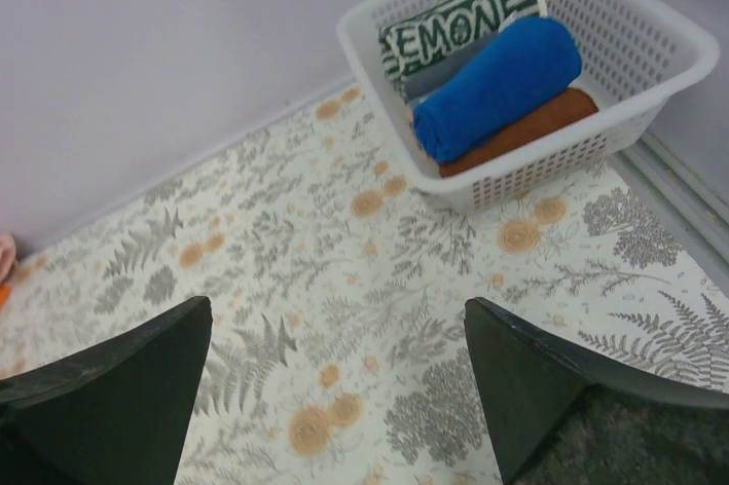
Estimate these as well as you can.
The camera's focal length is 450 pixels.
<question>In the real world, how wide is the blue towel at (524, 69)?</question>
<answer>70mm</answer>
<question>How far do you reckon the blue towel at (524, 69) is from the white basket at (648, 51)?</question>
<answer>111mm</answer>
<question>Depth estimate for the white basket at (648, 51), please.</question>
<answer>399mm</answer>
